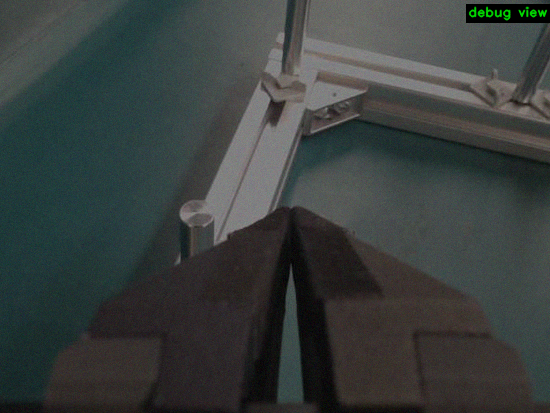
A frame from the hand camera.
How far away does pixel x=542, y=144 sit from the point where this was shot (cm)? 35.3 cm
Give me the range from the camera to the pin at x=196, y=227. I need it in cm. 19.1 cm
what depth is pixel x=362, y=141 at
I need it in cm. 35.7 cm
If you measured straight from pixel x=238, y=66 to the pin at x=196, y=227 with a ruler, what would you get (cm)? 23.0 cm
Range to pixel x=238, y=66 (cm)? 39.8 cm
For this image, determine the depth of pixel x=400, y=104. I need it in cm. 36.5 cm
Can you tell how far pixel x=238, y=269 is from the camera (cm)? 9.7 cm
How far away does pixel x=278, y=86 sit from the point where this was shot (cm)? 33.3 cm
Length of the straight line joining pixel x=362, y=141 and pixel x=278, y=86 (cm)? 6.3 cm
